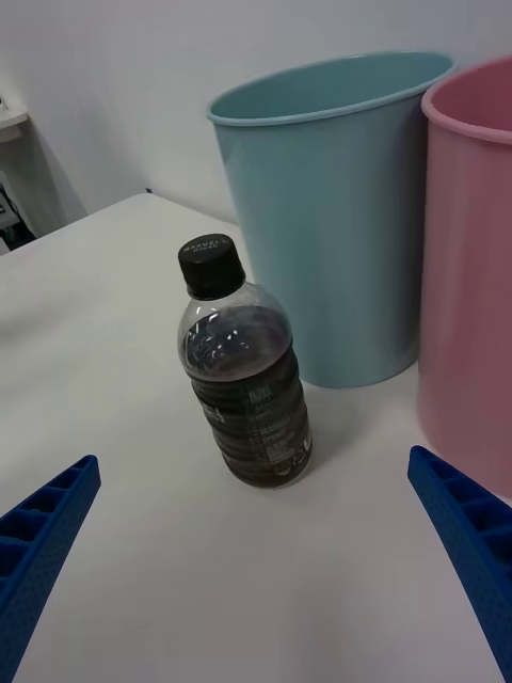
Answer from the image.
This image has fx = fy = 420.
If you stretched a string from the bottle @ (245, 368) straight to the light blue bin @ (331, 213), how long would it be? No need to be exact.
Answer:
Around 4 inches, point to point.
Compute the norm of the vector from the spot at pixel (280, 94) to the spot at pixel (120, 465). No need to be exact.
Answer:
13 inches
camera to the light blue bin @ (331, 213) distance pls
No need to be exact.
Answer:
10 inches.
the camera and the spot at pixel (120, 465) more than 27 inches apart? Return a boolean.
Answer:
false
distance camera the bottle @ (245, 368)
No need to be exact.
Answer:
9 inches.
For the log: distance between the spot at pixel (262, 348) and the spot at pixel (289, 174)? No need to be exact.
Answer:
My estimate is 4 inches.
Tell me the distance from the viewpoint to the spot at pixel (465, 224). No need to be exact.
Answer:
I'd estimate 7 inches.
Find the distance between the spot at pixel (289, 174) and the camera. No need to be exact.
Answer:
About 10 inches.
